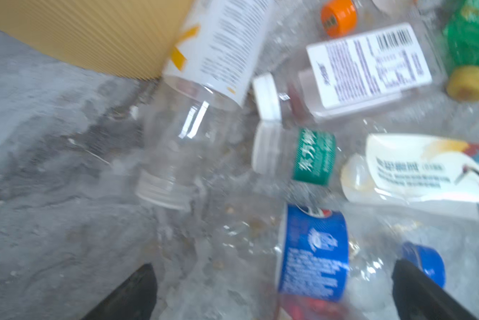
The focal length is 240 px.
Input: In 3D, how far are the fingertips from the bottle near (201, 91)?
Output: 12 cm
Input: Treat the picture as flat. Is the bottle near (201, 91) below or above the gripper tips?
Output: above
